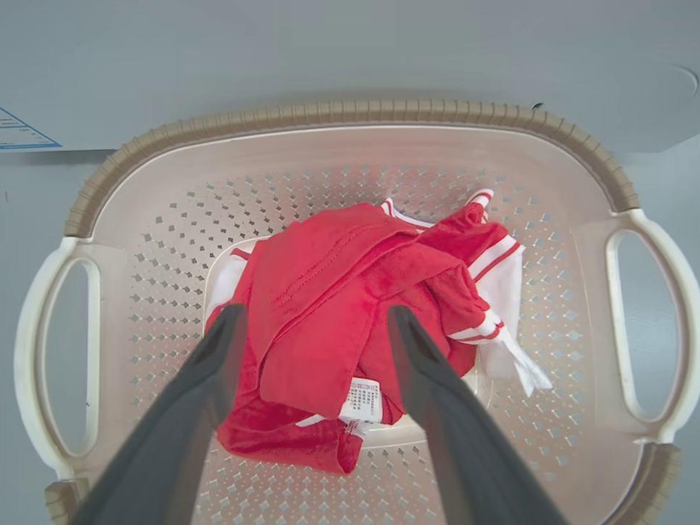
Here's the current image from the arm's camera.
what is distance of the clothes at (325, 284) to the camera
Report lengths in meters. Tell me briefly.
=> 0.176 m.
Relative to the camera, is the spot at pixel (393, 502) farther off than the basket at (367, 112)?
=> Yes
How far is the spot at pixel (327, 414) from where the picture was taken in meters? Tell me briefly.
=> 0.183 m or so.
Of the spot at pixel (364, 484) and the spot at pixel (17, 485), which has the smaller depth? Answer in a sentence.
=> The spot at pixel (364, 484) is closer to the camera.
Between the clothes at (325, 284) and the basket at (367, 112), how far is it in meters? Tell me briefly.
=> Roughly 0.088 m in a straight line.
